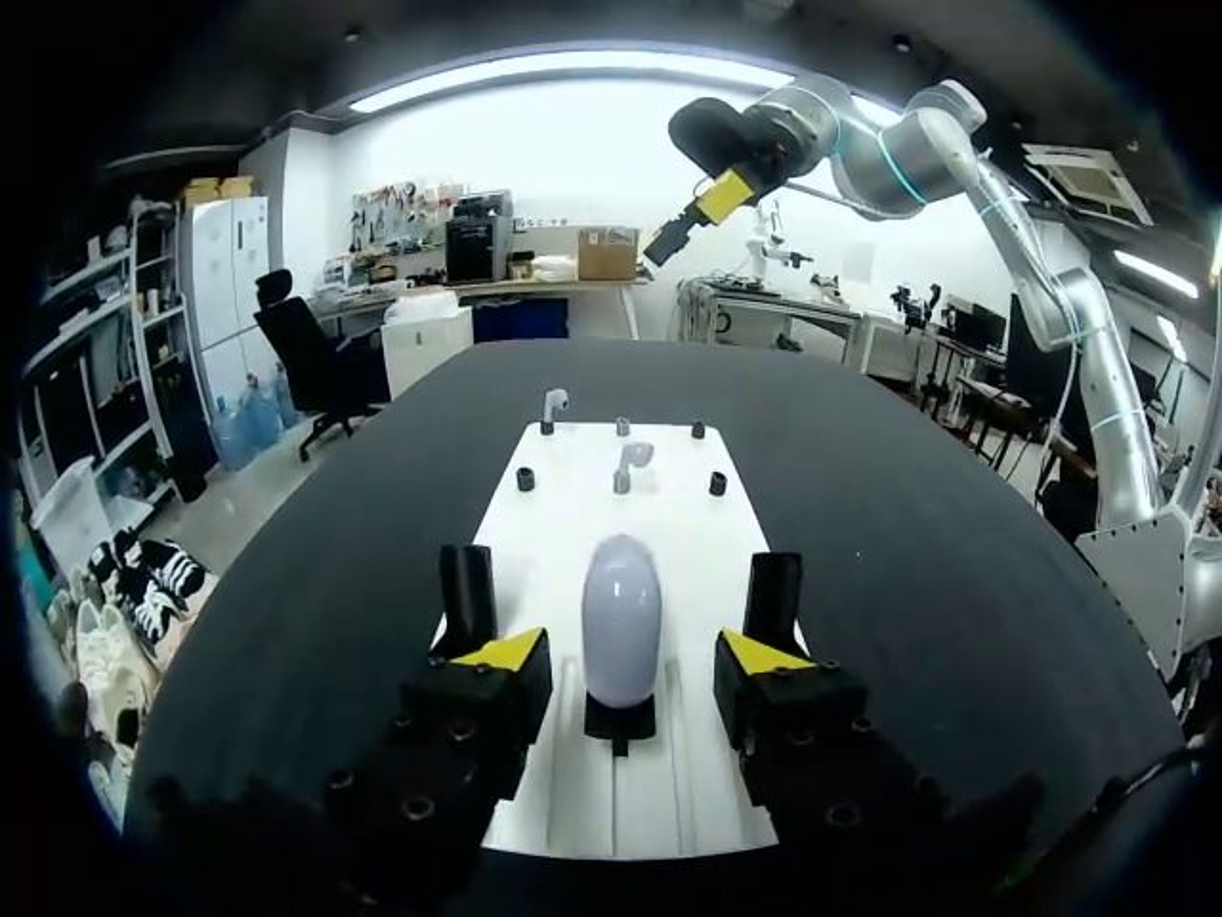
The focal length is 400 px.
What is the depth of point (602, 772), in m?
0.108
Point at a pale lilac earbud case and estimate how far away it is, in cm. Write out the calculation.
Pixel: (621, 616)
Opposite edges: (581, 621), (661, 621)
Size in the image = 661 − 581 = 80 px
True size ≈ 2.2 cm
Distance from the camera = focal length × true size / size in the image = 400 × 2.2 / 80 = 11.0 cm
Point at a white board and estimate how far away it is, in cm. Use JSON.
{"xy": [673, 512], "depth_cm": 23.4}
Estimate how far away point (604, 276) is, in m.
2.207
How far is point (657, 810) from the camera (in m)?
0.096
